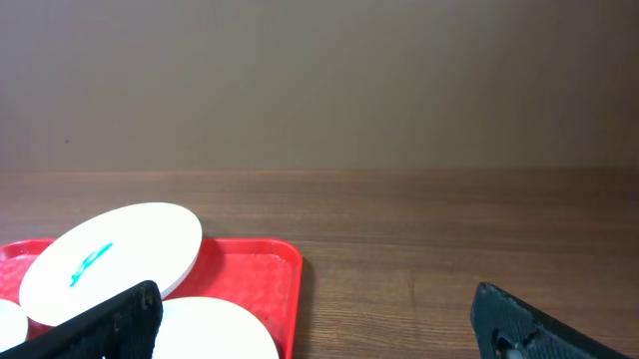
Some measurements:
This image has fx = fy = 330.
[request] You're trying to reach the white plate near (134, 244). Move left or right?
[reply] Hmm, left.
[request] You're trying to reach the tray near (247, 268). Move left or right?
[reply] Hmm, left.
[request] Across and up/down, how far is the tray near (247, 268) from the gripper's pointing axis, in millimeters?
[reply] Go 82 mm left and 179 mm down.
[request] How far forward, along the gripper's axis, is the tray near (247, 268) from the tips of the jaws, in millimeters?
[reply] About 224 mm along the axis.
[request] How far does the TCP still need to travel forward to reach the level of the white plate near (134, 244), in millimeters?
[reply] Around 259 mm forward.
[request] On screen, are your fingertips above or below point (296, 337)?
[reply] In the 2D image, the fingertips are above point (296, 337).
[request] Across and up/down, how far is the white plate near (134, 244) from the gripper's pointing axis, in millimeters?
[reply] You'd move 231 mm left and 173 mm down.
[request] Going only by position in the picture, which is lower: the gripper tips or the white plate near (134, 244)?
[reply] In the picture, the gripper tips appear lower than the white plate near (134, 244).
